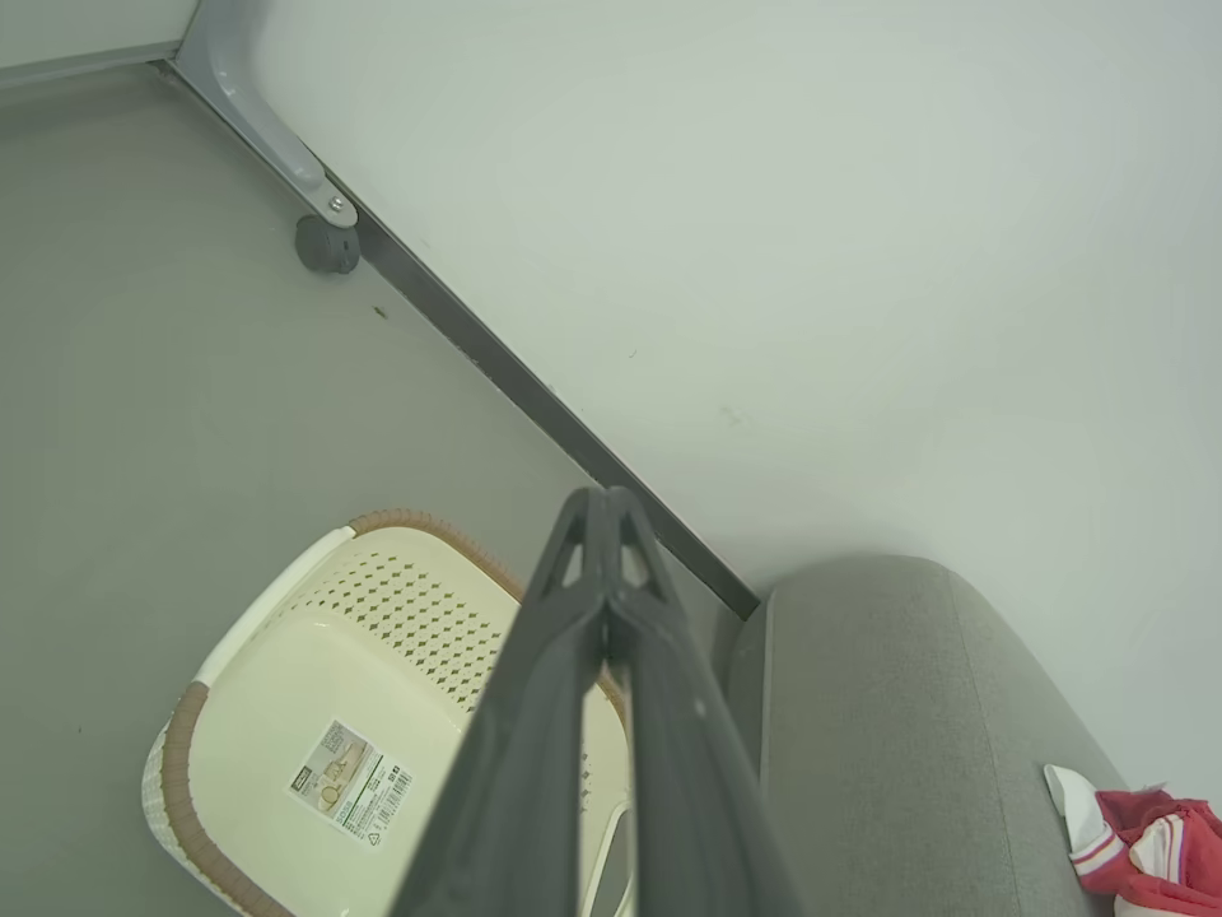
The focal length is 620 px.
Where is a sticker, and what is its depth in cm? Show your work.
Pixel: (353, 785)
Edges: (310, 754), (395, 813)
Size in pixels = √((395 − 310)² + (813 − 754)²) = 103 px
Physical size ≈ 8.0 cm
Depth = focal length × physical size ÷ size in pixels = 620 × 8.0 ÷ 103 = 48.2 cm
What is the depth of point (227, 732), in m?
0.408
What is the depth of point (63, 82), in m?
0.500
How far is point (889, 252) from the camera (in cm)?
56.1
